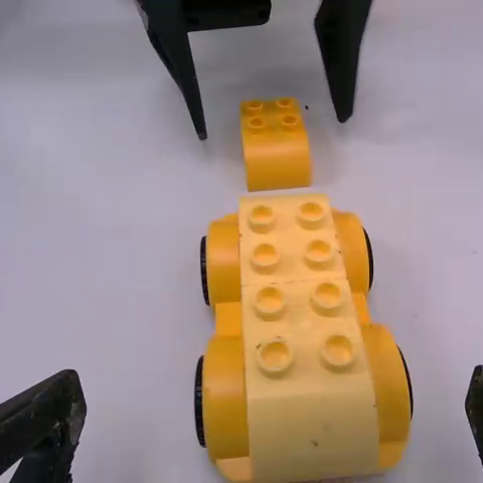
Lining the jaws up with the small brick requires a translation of 1 mm to the left and 33 mm up.
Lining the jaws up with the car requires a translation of 7 mm to the right and 4 mm up.
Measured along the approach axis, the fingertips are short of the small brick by 119 mm.
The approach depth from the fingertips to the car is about 12 mm.
